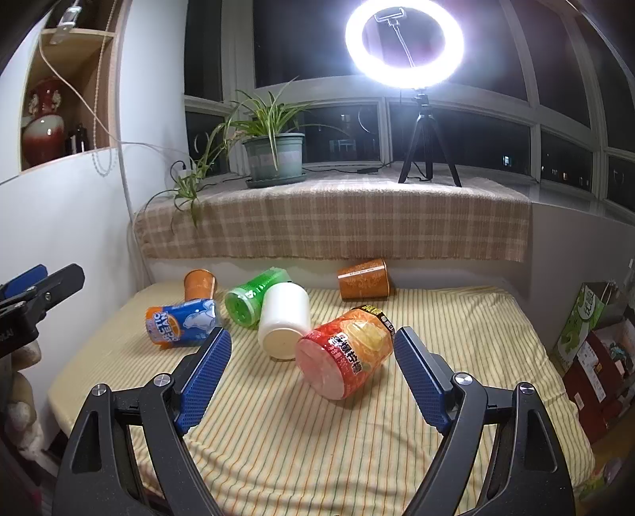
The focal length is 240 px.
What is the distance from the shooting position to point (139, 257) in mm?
543

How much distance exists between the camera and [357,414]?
0.734 ft

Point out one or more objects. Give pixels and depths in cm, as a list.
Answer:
- brown cup [364,279]: 39.7 cm
- white cup [284,320]: 28.8 cm
- green cup [254,300]: 36.5 cm
- red-orange noodle cup [345,353]: 21.7 cm
- orange cup [199,285]: 40.6 cm

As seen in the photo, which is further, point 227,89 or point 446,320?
point 227,89

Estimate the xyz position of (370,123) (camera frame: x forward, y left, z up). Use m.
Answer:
(0.973, -0.262, 0.641)

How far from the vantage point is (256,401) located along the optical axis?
24.8cm

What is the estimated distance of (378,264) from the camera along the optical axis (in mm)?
402

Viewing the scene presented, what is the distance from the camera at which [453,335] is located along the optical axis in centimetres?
30.4

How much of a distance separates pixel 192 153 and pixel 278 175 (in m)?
0.506

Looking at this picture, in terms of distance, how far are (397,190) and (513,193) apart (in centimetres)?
25.9

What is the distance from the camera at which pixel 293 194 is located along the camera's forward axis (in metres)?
0.418

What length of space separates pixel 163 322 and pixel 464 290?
0.518 metres

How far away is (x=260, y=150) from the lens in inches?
18.97

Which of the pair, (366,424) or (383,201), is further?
(383,201)

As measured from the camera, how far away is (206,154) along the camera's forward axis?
416mm

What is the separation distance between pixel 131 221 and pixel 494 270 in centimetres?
86.7

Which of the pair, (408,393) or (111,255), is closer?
(408,393)

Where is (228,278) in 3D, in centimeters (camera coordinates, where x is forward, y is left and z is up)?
(52.4, 19.0, -3.5)
